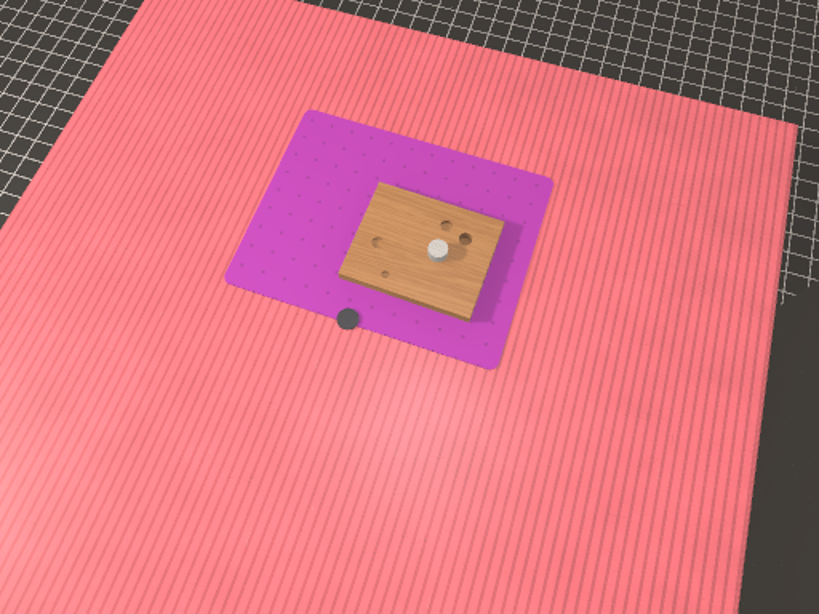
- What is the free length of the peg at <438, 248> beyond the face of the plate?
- roughly 0.4 in
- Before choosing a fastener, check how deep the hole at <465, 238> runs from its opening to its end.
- roughly 0.4 in
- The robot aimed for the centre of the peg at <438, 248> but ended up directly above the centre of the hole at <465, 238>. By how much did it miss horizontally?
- roughly 1.2 in
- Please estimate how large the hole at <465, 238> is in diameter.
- roughly 0.5 in
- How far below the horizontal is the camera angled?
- roughly 69°
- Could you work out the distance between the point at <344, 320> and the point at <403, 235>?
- roughly 3.8 in
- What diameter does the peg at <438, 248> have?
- roughly 0.7 in
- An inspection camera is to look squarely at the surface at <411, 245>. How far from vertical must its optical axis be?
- roughly 0°
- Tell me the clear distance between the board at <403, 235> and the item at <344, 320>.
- roughly 1.0 in
